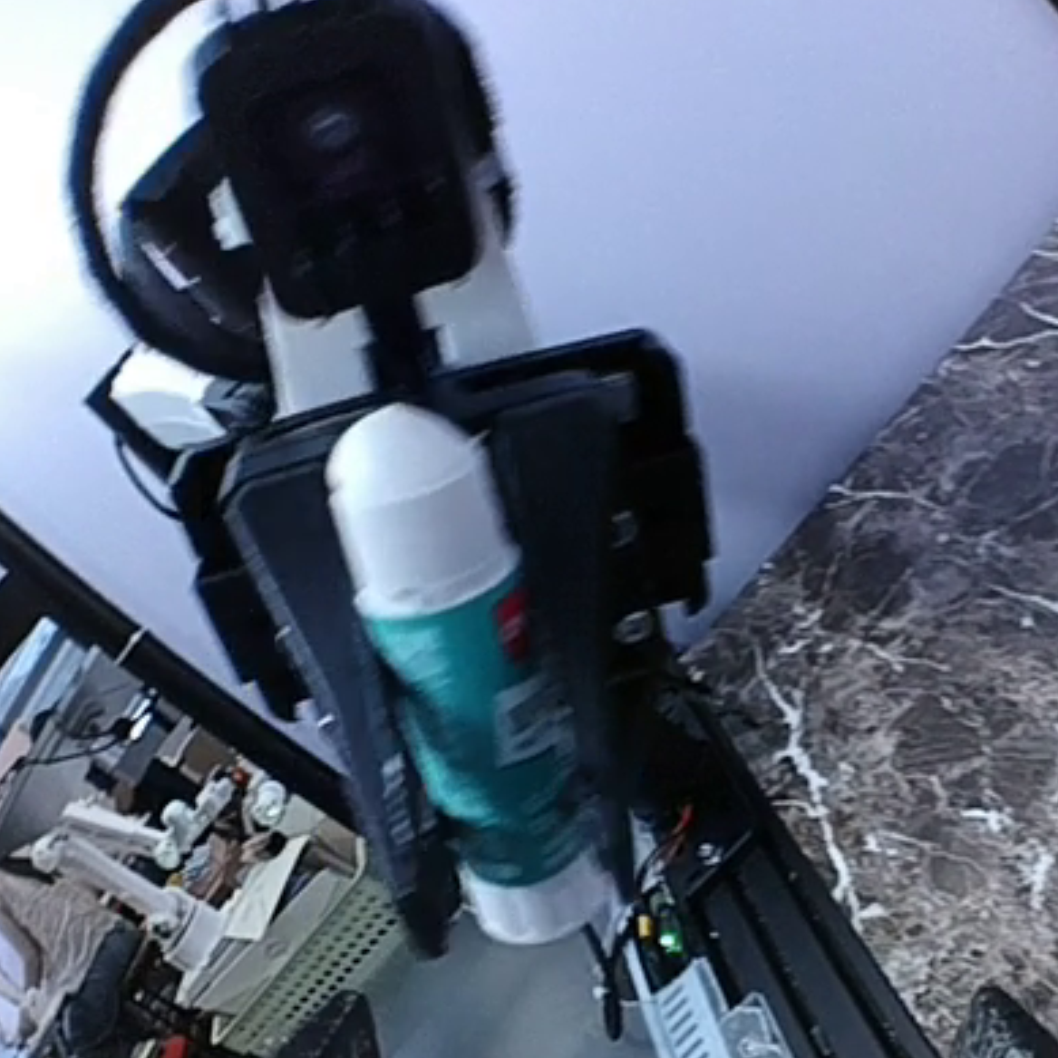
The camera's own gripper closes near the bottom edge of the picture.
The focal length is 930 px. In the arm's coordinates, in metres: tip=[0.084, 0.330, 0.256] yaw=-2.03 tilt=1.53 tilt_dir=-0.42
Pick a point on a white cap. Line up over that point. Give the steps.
White cap: pixel (406, 477)
Where the gripper would land: below the image
Gap right in the image ~ 0.007 m
Gap up in the image ~ 0.051 m
Image right, in the arm's axes = (cos(yaw), sin(yaw)) = (cos(-2.03), sin(-2.03)) = (-0.443, -0.896)
Image up, in the arm's axes = (-sin(yaw), cos(yaw)) = (0.896, -0.443)
Move = gap right * image right + gap up * image up = 0.007 * (-0.443, -0.896) + 0.051 * (0.896, -0.443) = (0.043, -0.029) m
New position = tip + move = (0.084, 0.330) + (0.043, -0.029) = (0.127, 0.301) m
Distance to move = sqrt(0.043**2 + (-0.029)**2) = 0.052 m
Already lined up (within 0.02 m)? 0.052 >= 0.02, so no
